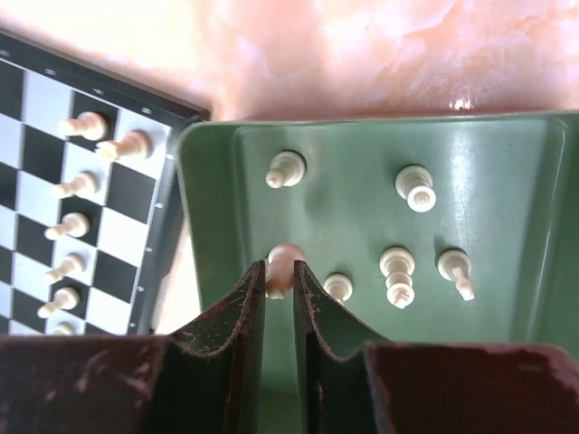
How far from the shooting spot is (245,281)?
0.12 metres

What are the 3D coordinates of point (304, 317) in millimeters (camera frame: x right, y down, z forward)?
(4, 24, 88)

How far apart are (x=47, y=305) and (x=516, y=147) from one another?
0.30 metres

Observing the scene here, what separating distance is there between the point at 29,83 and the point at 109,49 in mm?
51

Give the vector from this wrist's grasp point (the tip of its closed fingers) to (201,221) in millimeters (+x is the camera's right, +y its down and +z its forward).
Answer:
(-40, -19, 25)

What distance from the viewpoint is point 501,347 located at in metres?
0.03

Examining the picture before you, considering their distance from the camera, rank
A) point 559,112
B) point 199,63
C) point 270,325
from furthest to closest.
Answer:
point 270,325 > point 199,63 > point 559,112

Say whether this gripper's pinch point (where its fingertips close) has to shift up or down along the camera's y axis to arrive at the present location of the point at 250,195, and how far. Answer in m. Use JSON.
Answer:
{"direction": "up", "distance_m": 0.035}

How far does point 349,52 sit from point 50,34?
0.18 metres

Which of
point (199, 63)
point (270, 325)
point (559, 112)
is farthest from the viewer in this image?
point (270, 325)

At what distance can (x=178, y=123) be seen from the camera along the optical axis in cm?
19.6

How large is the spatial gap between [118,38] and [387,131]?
164 millimetres

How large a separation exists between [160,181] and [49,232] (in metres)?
0.07

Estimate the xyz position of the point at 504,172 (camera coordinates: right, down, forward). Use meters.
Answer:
(0.112, -0.025, 0.182)

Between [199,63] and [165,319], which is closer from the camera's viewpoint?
[199,63]

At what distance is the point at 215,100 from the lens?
0.670ft

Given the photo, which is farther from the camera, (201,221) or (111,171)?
(111,171)

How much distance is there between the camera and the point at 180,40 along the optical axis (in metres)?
0.20

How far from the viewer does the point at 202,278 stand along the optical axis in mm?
176

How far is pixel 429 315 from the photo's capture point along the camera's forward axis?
215 mm

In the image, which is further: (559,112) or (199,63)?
(199,63)

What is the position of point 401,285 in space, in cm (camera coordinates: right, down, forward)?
(5.5, 3.2, 17.4)

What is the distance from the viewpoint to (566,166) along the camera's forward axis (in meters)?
0.17

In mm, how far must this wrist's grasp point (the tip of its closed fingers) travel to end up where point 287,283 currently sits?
8

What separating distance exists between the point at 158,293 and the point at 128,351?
22.7 cm

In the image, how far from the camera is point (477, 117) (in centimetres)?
17.2

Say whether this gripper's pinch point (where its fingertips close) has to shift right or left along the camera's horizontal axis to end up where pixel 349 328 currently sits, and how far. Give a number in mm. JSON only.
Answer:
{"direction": "right", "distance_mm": 17}
